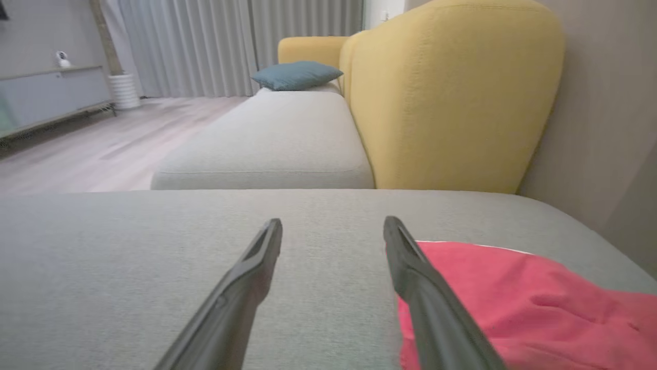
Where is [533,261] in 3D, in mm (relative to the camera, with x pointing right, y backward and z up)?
(152, -184, -42)

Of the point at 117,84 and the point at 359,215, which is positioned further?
the point at 117,84

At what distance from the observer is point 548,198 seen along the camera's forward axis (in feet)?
1.633

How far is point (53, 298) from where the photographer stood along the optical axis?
0.758 feet

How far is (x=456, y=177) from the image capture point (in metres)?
0.528

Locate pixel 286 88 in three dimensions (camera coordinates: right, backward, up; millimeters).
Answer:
(-256, -1521, 705)

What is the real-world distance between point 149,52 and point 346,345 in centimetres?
437.6

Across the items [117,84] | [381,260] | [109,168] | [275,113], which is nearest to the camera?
[381,260]

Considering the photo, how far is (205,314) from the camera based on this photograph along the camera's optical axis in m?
0.064

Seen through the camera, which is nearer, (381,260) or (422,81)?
(381,260)

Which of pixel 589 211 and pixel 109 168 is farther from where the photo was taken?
pixel 109 168

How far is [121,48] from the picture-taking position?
3.000 meters

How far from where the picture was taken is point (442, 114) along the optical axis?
1.528 ft

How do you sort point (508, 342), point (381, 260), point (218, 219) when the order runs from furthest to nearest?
point (218, 219)
point (381, 260)
point (508, 342)

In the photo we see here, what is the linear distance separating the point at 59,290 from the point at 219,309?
0.303 metres

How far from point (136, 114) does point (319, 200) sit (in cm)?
315.2

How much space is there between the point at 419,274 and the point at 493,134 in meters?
0.521

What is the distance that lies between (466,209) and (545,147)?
28.9cm

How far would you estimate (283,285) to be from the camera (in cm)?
24.4

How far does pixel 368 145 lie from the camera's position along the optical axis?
2.431 ft

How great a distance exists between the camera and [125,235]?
314mm

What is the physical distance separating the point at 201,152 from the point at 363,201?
0.470m

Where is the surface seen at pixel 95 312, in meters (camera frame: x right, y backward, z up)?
(-0.212, -0.220, -0.097)
